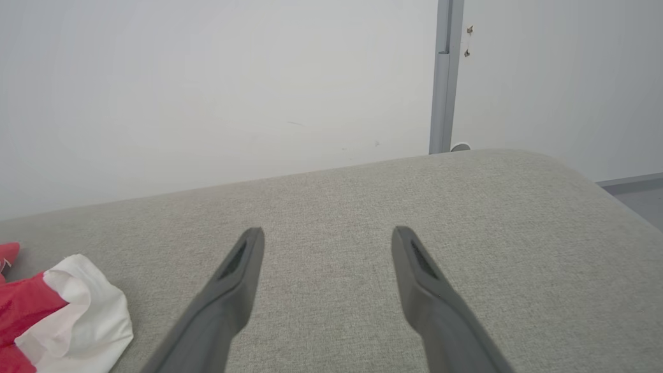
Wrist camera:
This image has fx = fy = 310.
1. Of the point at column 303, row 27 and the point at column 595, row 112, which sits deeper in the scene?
the point at column 595, row 112
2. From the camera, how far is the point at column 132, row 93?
50.8 centimeters
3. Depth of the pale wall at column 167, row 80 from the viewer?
50.7 centimeters
